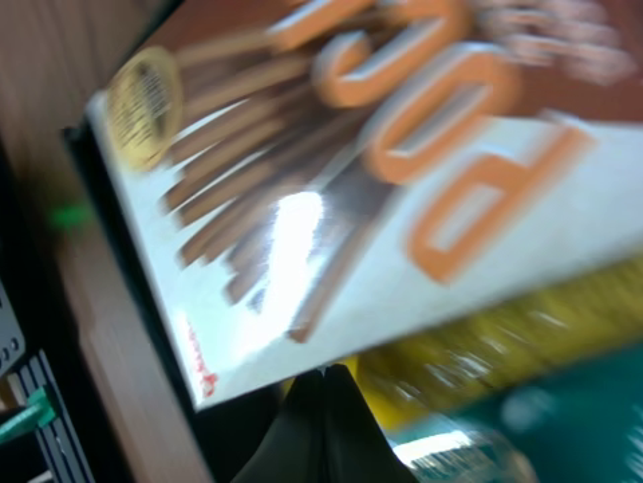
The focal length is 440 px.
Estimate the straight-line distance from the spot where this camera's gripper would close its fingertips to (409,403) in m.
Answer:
0.03

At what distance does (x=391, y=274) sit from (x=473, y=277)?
12mm

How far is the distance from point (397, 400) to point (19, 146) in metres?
0.33

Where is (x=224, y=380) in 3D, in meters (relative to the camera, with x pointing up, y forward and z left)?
(-0.026, 0.081, 0.018)

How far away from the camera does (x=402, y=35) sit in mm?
64

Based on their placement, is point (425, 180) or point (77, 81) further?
point (77, 81)

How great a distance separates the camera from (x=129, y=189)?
0.317ft

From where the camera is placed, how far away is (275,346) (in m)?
0.08

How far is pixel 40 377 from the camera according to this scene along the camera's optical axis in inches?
11.78

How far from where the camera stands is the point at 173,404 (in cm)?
24.9

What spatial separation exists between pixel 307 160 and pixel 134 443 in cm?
27.8

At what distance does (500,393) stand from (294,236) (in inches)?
2.37

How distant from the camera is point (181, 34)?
83mm

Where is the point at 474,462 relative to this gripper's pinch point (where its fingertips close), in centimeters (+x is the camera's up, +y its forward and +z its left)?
(-1.8, 0.9, -3.8)

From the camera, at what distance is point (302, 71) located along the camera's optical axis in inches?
2.82

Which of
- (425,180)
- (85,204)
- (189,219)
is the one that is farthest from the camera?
(85,204)

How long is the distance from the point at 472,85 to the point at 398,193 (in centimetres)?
1.8

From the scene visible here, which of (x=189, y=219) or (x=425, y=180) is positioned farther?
(x=189, y=219)

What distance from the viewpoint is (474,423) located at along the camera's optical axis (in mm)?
102

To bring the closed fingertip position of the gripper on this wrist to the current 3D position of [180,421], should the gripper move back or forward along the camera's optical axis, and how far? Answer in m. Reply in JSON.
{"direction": "forward", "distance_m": 0.152}

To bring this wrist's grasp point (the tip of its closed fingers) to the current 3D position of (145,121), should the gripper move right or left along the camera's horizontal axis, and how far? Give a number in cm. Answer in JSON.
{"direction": "left", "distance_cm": 3.6}

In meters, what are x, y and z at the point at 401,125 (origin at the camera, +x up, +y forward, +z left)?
(0.017, 0.065, -0.012)

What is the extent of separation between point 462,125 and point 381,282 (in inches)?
1.02

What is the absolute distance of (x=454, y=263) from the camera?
2.51 inches

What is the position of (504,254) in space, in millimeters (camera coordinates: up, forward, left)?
(-2, 62, -26)

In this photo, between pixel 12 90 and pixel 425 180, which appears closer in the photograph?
pixel 425 180

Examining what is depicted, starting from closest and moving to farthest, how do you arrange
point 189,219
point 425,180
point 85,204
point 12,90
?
point 425,180 < point 189,219 < point 85,204 < point 12,90
